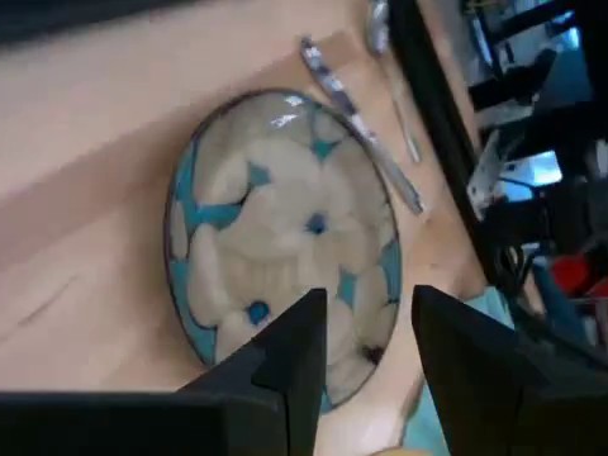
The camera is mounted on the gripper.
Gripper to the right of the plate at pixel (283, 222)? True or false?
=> true
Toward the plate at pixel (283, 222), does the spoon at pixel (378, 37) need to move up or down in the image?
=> down
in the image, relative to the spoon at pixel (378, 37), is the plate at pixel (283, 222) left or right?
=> left
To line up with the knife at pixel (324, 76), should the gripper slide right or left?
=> left
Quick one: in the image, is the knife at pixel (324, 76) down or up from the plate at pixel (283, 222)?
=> up
